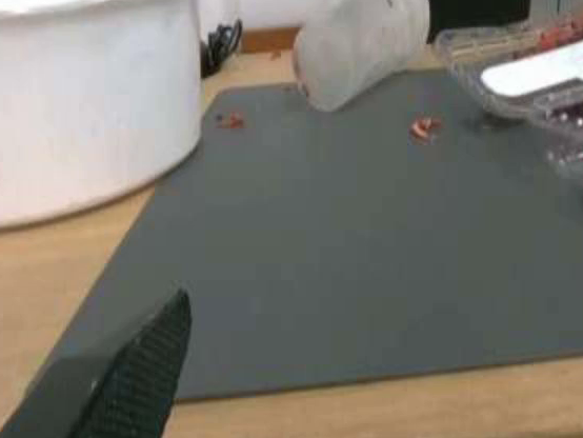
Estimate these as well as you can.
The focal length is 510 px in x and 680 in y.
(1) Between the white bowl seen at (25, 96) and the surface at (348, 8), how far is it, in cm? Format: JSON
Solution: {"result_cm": 26.1}
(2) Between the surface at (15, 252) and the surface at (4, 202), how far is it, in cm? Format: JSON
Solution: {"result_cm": 2.7}
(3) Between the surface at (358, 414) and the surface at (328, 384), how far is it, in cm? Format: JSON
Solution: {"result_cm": 1.6}
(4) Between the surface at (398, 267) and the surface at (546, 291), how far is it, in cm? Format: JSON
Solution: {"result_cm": 6.1}
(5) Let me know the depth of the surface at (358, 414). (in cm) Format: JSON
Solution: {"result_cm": 15.5}
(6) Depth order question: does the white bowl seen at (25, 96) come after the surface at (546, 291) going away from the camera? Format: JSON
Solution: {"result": true}
